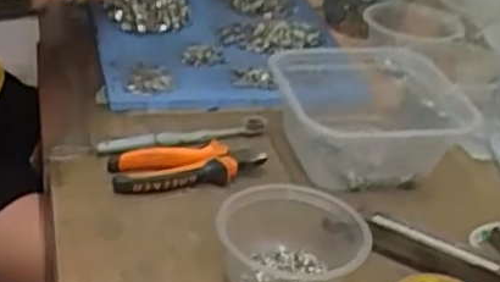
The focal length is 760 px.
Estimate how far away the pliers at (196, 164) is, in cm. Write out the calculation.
Edges: (109, 172), (267, 155)
Physical span across the view ≈ 15.1 cm
Span in pixels = √((267 − 109)² + (172 − 155)²) = 159 px
Distance from the camera = focal length × physical span / span in pixels = 760 × 15.1 / 159 = 72.2 cm
